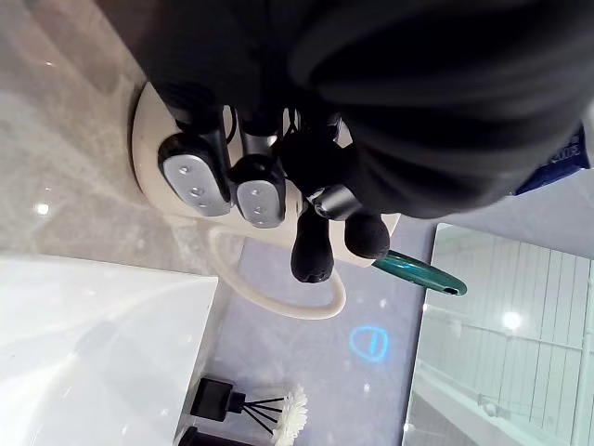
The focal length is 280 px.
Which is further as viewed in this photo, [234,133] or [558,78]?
[234,133]

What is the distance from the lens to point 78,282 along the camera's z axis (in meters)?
0.19

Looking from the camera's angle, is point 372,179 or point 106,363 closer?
point 372,179

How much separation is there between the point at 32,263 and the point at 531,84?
0.12 m

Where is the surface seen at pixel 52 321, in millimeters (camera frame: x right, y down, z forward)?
(-177, 60, 201)

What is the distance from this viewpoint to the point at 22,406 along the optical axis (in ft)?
0.70

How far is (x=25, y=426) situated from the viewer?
0.726ft

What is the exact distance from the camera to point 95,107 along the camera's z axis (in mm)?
78

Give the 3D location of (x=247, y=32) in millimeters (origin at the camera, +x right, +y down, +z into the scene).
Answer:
(-11, -39, 54)

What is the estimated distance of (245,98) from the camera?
72 millimetres

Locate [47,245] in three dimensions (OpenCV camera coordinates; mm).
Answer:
(-72, 3, 80)

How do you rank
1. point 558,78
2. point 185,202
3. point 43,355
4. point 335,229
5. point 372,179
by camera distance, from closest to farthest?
point 558,78 → point 372,179 → point 185,202 → point 335,229 → point 43,355

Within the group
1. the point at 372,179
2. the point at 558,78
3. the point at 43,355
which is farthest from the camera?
the point at 43,355

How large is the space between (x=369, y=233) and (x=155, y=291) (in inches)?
9.48

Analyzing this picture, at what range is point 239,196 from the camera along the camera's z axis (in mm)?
99

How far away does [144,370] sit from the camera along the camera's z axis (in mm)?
267

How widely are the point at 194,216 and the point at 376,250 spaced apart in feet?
0.30

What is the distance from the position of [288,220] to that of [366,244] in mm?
51

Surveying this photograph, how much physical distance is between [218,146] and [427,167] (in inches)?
2.54

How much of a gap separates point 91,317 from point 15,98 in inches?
9.31

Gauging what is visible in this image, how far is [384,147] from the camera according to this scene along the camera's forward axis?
0.198ft

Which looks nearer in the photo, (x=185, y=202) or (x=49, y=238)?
(x=49, y=238)

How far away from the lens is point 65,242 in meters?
0.09
